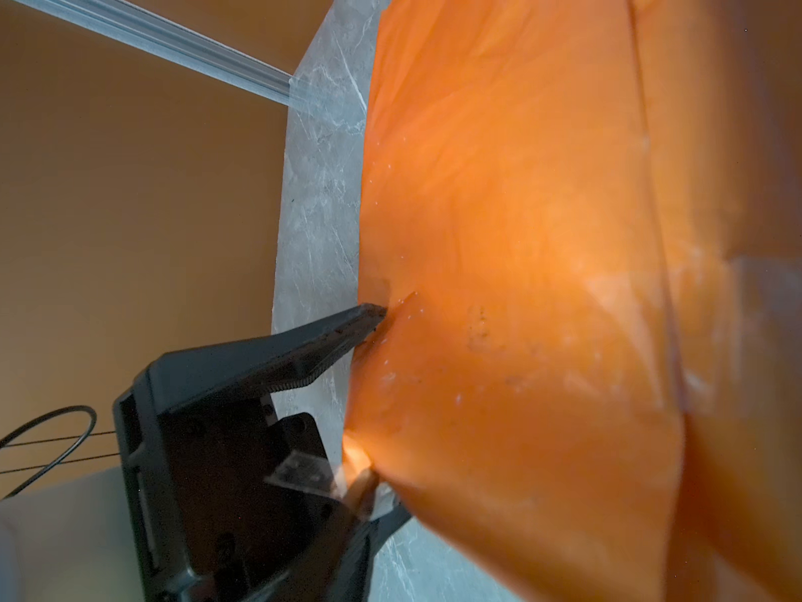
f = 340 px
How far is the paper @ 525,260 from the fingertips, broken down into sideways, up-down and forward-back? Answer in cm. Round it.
right by 1 cm, up by 6 cm, forward by 0 cm
